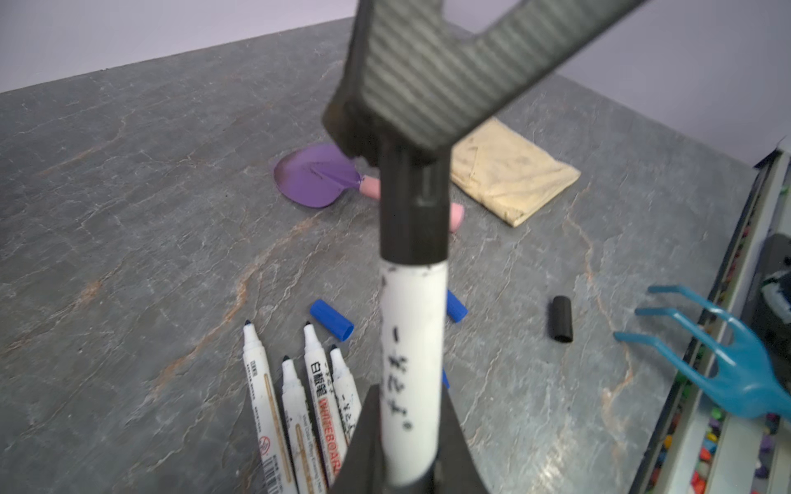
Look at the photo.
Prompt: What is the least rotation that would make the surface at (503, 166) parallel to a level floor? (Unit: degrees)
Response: ~5 deg

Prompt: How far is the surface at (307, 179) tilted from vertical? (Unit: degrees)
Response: ~58 deg

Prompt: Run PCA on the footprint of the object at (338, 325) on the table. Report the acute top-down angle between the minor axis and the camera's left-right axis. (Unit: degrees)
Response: ~60 deg

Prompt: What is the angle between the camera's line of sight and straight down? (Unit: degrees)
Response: ~36 deg

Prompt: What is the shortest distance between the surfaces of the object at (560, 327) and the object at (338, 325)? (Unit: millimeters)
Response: ~155 mm

